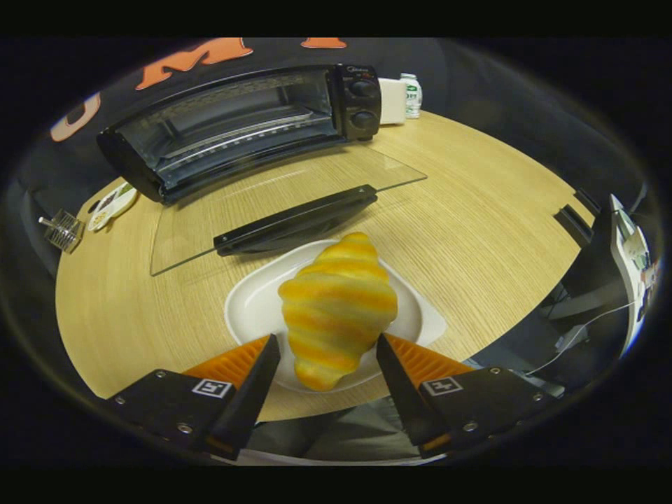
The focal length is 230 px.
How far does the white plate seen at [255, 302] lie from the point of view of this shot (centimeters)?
18 centimeters
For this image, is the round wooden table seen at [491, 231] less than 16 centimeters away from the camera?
Nope
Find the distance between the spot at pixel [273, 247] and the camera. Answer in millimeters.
199 millimeters
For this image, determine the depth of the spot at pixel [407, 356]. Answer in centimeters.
11 centimeters
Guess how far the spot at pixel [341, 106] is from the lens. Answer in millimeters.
240 millimeters
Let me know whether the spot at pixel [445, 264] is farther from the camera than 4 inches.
Yep
